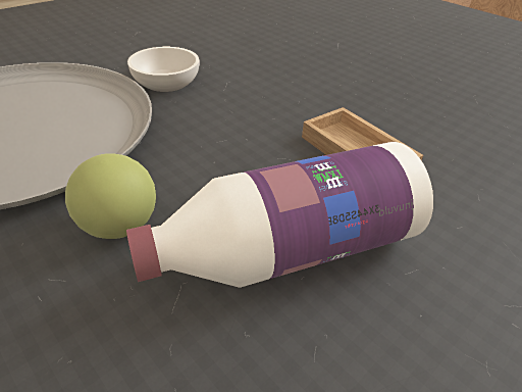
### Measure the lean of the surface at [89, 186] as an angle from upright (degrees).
approximately 52 degrees

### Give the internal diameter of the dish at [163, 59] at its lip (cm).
approximately 7.0 cm

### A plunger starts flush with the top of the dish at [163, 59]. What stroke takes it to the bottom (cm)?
approximately 2.2 cm

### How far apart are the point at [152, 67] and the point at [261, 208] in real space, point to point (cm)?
approximately 32.6 cm

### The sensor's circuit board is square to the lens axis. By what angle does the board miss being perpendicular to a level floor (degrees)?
approximately 41 degrees

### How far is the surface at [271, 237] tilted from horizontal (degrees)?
approximately 57 degrees

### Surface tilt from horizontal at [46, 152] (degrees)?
approximately 0 degrees

